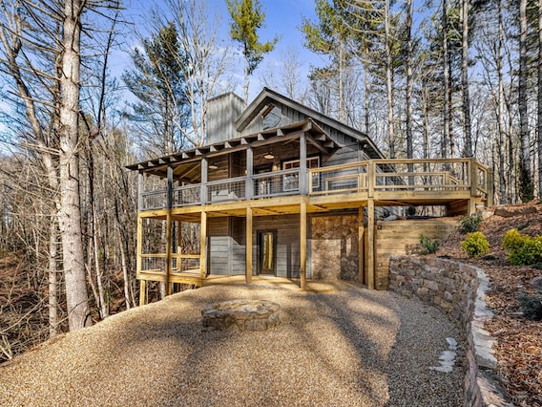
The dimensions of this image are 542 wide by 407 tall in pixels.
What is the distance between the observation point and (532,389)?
5.77 feet

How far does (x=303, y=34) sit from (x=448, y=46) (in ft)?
29.7

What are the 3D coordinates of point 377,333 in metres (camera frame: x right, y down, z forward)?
(1.81, 2.22, 4.68)

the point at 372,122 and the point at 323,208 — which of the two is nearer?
the point at 323,208

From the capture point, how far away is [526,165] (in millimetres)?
11320

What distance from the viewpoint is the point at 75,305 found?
216 inches

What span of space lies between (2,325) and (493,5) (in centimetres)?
2648

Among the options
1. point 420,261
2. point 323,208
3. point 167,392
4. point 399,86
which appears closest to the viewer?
point 167,392

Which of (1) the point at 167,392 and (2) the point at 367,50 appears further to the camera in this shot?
(2) the point at 367,50

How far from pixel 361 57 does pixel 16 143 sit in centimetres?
1800

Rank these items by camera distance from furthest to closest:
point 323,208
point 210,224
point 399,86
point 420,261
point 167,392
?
point 399,86 → point 210,224 → point 323,208 → point 420,261 → point 167,392

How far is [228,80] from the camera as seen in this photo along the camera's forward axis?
17.7m

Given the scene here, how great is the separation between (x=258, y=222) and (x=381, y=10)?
12816mm

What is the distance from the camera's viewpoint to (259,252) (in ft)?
37.3

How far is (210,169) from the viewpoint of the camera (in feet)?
40.8

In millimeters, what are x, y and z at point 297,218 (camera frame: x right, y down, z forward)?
(1009, 563, 10548)

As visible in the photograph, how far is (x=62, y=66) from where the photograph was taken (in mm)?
5738

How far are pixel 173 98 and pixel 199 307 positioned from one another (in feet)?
47.2

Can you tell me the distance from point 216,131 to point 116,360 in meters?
11.0

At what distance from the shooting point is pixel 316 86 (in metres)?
22.9

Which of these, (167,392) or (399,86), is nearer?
(167,392)

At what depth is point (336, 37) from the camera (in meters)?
18.1

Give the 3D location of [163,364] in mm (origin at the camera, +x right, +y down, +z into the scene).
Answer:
(-1494, 2239, 3854)
